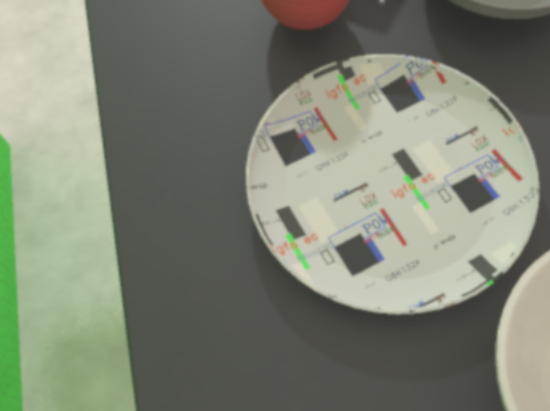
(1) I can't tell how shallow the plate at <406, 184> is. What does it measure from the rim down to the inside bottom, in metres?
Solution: 0.011 meters
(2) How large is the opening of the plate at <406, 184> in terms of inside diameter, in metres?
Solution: 0.148 meters
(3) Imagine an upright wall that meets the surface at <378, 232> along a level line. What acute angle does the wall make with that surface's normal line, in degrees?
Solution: 0 degrees
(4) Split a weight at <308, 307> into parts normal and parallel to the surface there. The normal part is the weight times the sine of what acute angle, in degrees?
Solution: 90 degrees
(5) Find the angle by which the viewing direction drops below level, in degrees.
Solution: 65 degrees
